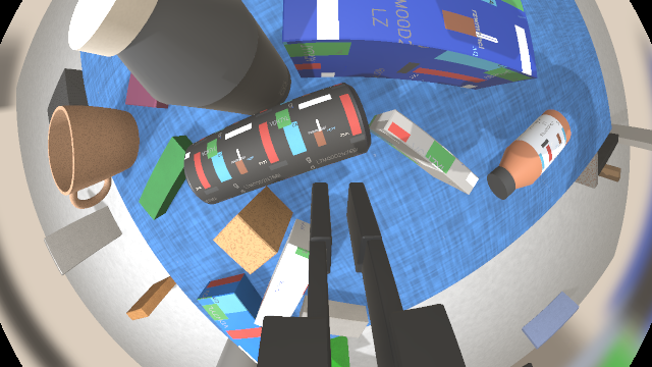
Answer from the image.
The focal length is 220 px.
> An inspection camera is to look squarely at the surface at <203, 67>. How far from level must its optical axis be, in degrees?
25°.
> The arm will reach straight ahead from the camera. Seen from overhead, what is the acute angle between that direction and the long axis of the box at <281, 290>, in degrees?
22°.
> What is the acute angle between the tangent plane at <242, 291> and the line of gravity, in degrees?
0°.
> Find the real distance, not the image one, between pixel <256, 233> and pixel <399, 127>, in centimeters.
10.6 centimetres.
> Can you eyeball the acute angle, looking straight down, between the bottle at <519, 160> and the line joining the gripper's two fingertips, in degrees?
35°.
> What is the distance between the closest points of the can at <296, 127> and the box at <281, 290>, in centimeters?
4.2 centimetres.
